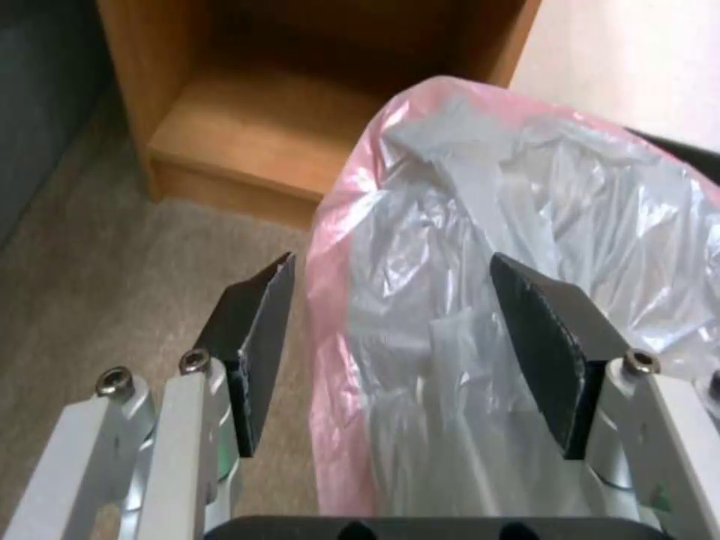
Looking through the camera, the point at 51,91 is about 43.7 centimetres away.
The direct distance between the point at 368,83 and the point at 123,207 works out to 36.6 centimetres.
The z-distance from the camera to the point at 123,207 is 46.1 centimetres.
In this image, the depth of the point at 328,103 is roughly 52.1 centimetres.
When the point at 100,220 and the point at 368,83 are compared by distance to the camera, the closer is the point at 100,220.
